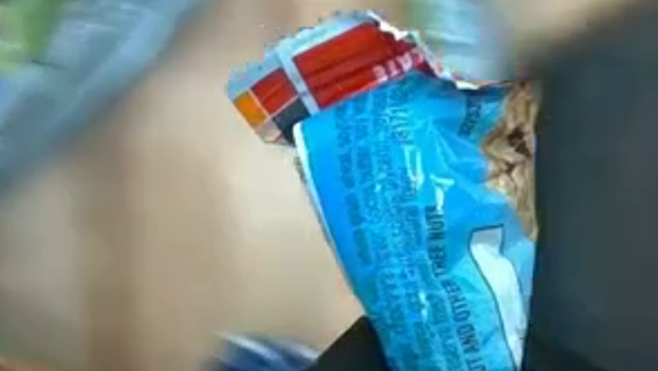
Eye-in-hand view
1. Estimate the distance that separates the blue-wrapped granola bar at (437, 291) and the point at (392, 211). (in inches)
0.4 inches.
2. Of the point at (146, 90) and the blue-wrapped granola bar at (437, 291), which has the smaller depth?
The blue-wrapped granola bar at (437, 291).
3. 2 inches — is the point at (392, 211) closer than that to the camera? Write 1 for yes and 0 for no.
0
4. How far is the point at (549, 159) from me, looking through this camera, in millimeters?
225 millimeters.
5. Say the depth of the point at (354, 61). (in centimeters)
9.4 centimeters.
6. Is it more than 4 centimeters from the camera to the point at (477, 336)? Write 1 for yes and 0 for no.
1
